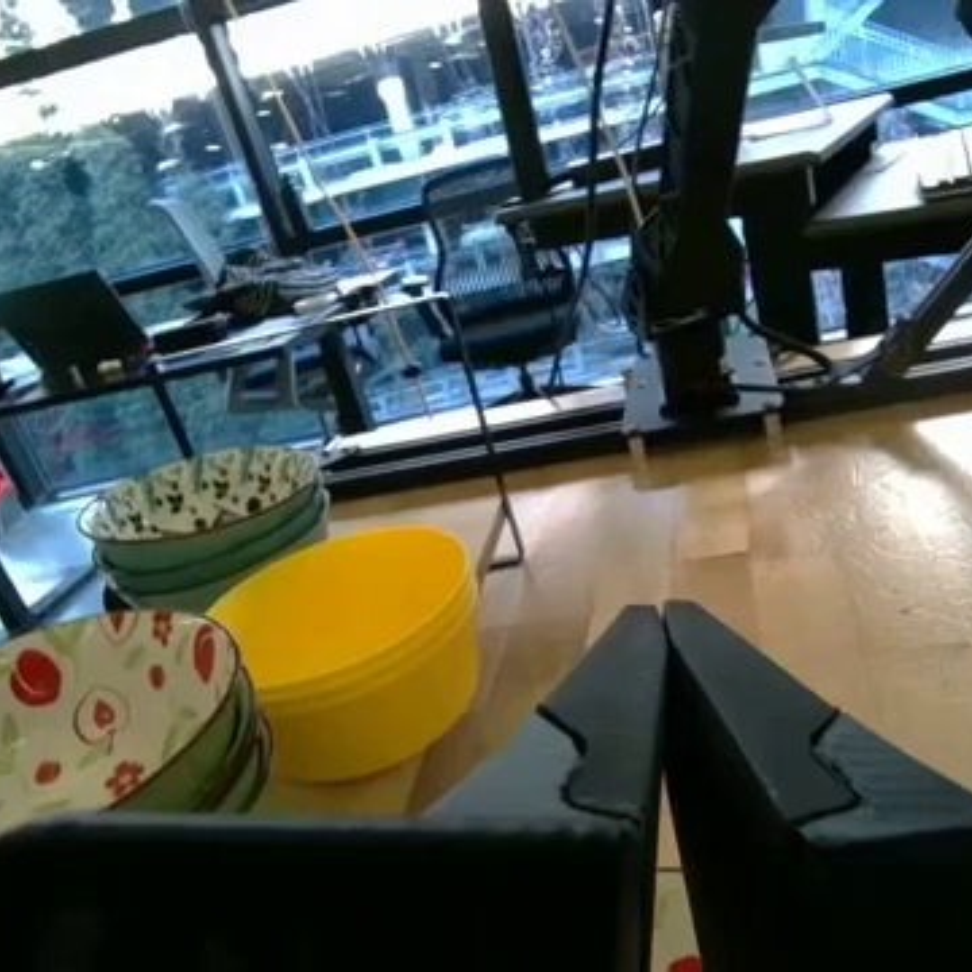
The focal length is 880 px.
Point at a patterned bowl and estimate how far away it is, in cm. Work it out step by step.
Position in the image: (160, 535)
Endpoints: (95, 542), (316, 468)
Size in pixels = √((316 − 95)² + (542 − 468)²) = 233 px
Physical size ≈ 11.7 cm
Depth = focal length × physical size / size in pixels = 880 × 11.7 / 233 = 44.2 cm
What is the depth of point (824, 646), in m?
0.431
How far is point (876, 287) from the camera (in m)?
1.049
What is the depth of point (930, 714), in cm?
37.2
